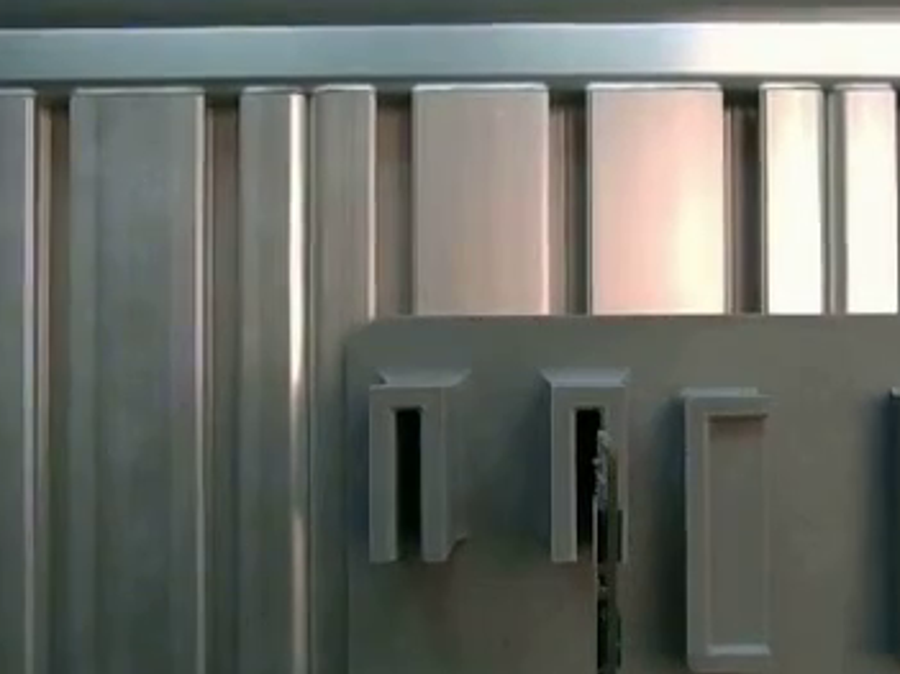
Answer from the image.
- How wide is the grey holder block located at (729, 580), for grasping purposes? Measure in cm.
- 1.8 cm
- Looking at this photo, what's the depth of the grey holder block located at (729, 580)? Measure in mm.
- 214 mm
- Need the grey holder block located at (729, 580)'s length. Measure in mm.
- 58 mm
